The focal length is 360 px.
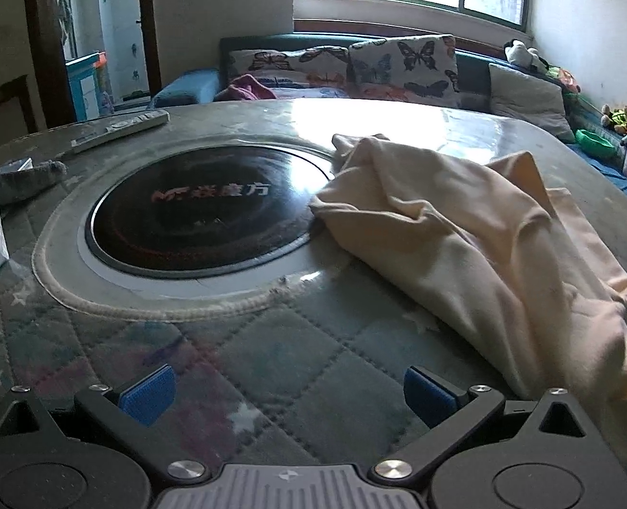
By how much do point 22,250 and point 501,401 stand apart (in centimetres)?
34.9

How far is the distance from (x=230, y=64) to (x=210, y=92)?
37.7cm

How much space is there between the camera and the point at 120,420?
0.231 ft

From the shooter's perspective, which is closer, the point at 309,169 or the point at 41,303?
the point at 41,303

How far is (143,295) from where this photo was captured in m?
0.21

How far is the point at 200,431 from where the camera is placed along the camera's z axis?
14.0 centimetres

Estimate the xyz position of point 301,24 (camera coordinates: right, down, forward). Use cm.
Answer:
(-4.8, -143.1, 188.1)

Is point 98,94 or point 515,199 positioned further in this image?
point 98,94

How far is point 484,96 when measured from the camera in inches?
72.95

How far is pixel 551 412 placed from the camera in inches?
2.92

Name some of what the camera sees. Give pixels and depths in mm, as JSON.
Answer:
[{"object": "remote", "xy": [120, 129], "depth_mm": 438}, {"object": "cream garment", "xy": [470, 251], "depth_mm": 214}, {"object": "table", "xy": [269, 342], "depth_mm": 184}, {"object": "round black cooktop", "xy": [202, 213], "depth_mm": 286}]

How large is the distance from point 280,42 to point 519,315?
1890 mm

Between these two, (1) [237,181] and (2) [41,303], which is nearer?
(2) [41,303]

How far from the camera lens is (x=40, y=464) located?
46 millimetres

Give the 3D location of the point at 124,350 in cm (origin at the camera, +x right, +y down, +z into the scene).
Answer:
(-10.3, 5.2, 17.0)

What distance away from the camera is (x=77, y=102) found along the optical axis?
2.25 m

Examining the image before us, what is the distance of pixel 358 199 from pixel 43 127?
238.4 cm

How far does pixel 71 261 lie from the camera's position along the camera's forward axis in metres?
0.23
